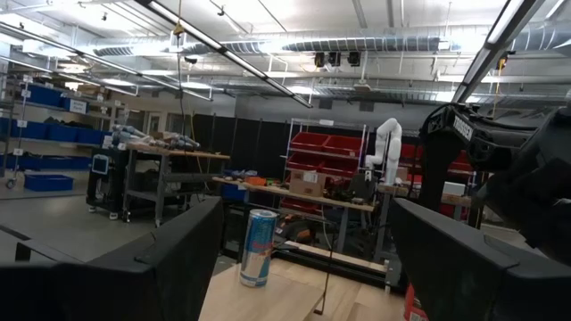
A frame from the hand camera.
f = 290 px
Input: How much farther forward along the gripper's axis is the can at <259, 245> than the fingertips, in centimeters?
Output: 35.0 cm
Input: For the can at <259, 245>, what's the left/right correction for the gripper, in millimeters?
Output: 63 mm to the left
